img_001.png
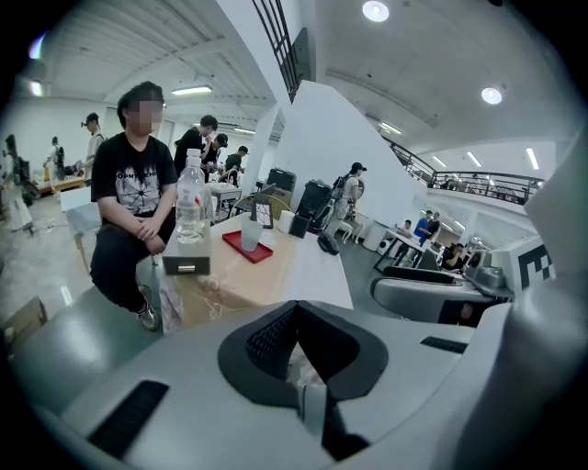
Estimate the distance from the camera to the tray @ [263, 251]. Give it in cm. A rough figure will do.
52 centimetres
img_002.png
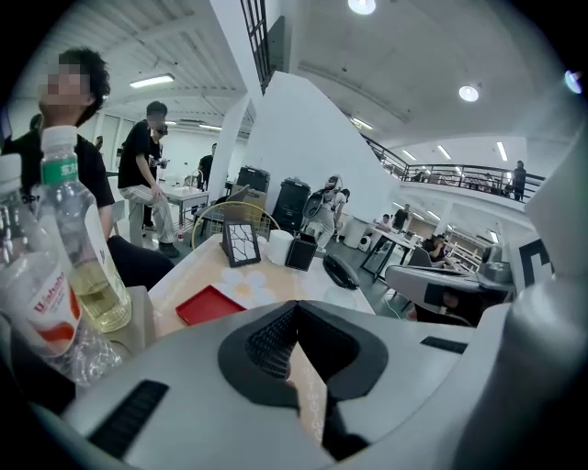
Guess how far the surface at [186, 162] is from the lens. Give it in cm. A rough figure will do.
368 centimetres
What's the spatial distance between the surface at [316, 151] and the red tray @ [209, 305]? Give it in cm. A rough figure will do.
327 centimetres
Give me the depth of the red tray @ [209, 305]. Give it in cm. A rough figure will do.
26 centimetres
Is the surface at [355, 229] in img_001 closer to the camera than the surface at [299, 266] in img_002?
no
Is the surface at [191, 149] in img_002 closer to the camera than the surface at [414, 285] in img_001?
no
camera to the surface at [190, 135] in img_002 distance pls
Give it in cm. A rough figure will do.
344 centimetres
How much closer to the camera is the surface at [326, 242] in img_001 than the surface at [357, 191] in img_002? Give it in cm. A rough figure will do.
247 centimetres
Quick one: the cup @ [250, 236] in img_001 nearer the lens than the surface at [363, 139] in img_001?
yes
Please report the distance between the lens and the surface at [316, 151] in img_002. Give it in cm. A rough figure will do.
278 centimetres
